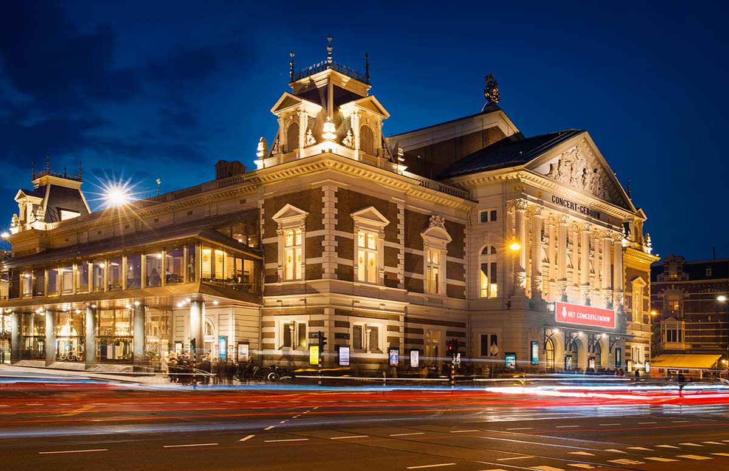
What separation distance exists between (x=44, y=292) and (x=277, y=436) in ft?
157

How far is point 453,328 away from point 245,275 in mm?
16318

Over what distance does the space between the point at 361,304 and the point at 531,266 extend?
16.0 meters

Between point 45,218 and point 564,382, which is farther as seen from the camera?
point 45,218

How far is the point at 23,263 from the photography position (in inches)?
2501

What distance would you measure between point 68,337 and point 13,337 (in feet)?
23.3

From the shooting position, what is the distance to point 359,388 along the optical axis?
40.2 m

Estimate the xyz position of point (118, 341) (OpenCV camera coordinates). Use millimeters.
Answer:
(-18886, 8127, 59031)

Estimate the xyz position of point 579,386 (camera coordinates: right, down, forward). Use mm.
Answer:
(14207, 9987, 50938)

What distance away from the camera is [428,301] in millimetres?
54781

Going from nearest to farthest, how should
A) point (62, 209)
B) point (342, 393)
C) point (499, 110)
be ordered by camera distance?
1. point (342, 393)
2. point (499, 110)
3. point (62, 209)

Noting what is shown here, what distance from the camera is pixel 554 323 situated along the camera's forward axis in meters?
59.2

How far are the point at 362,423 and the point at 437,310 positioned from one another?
3344 centimetres

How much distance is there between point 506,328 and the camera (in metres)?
56.7

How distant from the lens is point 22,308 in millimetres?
63031

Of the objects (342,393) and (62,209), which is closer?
(342,393)

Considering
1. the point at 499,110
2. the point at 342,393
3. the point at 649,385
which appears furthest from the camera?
the point at 499,110

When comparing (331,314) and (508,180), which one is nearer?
(331,314)

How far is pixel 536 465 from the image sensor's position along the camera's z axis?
1502 centimetres

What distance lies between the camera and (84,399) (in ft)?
97.9

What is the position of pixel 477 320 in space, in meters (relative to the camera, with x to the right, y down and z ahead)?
(8.53, 6.46, 58.31)

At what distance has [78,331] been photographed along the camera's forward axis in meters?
65.3

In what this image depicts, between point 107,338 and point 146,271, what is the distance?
1108 cm
